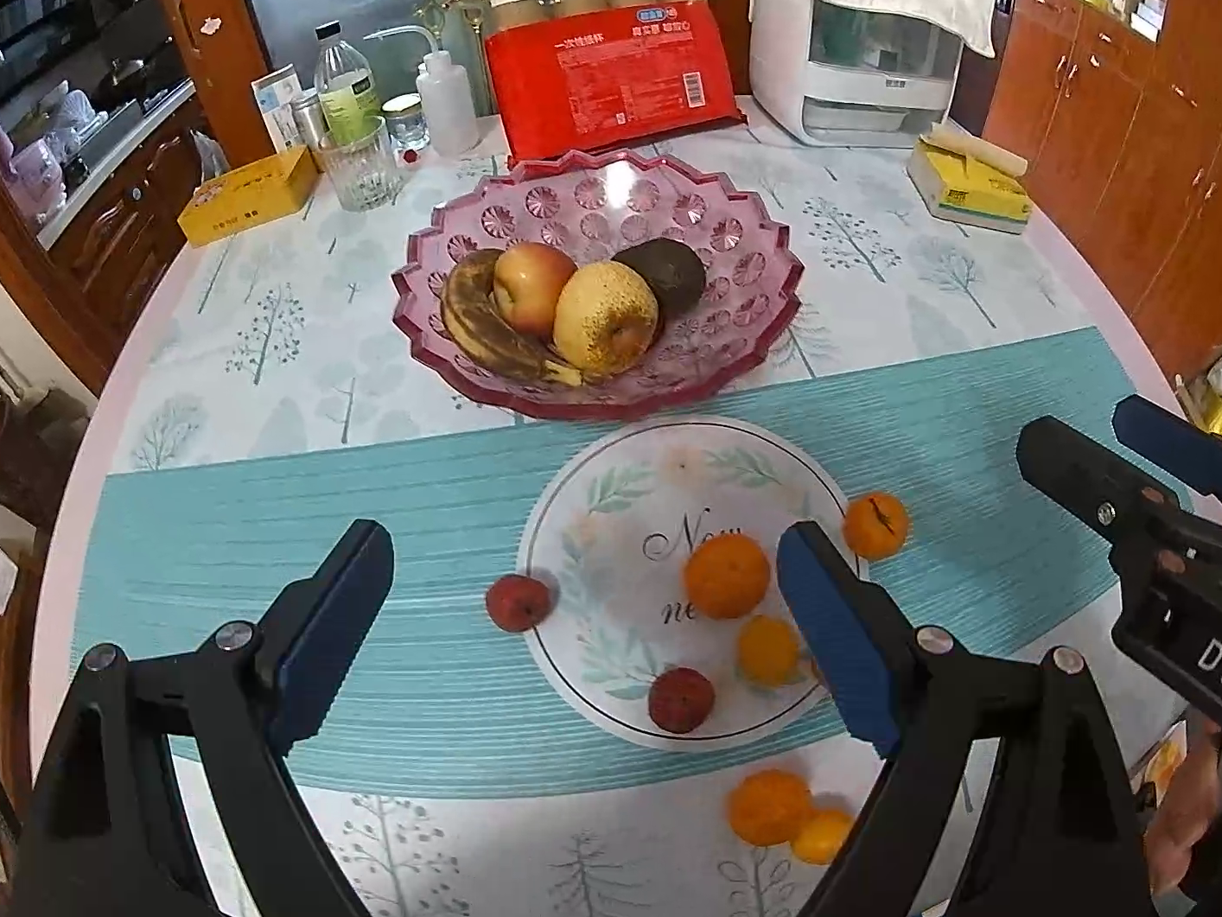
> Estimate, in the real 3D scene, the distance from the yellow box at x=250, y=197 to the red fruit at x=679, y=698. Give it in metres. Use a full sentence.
distance from the yellow box at x=250, y=197 to the red fruit at x=679, y=698 is roughly 0.66 m
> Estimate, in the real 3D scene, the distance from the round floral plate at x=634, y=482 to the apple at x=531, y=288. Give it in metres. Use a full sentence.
distance from the round floral plate at x=634, y=482 to the apple at x=531, y=288 is roughly 0.14 m
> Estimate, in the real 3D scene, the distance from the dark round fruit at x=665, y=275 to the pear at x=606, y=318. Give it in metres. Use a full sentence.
distance from the dark round fruit at x=665, y=275 to the pear at x=606, y=318 is roughly 0.07 m
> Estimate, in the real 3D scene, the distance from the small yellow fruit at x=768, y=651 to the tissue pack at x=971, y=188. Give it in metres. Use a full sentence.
distance from the small yellow fruit at x=768, y=651 to the tissue pack at x=971, y=188 is roughly 0.51 m
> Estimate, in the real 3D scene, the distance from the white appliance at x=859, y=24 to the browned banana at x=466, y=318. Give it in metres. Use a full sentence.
distance from the white appliance at x=859, y=24 to the browned banana at x=466, y=318 is roughly 0.53 m
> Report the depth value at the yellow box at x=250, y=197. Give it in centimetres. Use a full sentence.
The depth of the yellow box at x=250, y=197 is 53 cm.
